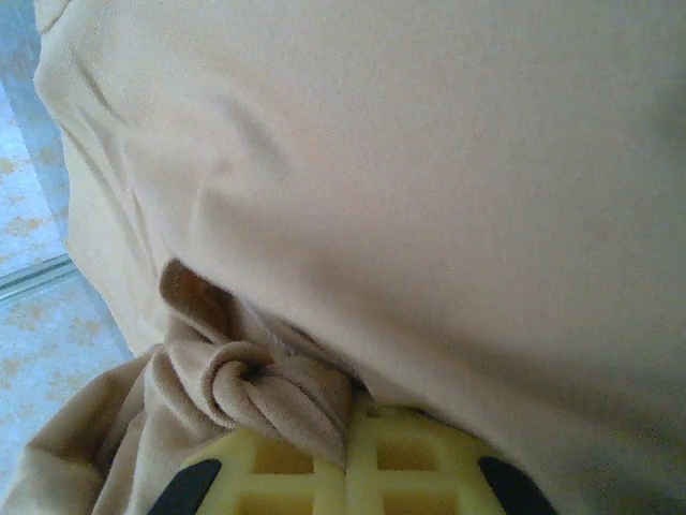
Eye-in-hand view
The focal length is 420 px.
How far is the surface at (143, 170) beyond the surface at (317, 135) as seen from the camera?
7.4 cm behind.

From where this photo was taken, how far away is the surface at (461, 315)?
About 6.5 cm.

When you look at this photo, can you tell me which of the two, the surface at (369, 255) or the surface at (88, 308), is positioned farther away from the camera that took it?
The surface at (88, 308) is farther.

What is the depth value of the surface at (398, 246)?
It's 6.9 cm away.

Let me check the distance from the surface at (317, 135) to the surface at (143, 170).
They're about 10.0 cm apart.

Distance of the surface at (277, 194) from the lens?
Roughly 8.9 cm.

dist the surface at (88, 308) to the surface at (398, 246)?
They're about 82.2 cm apart.

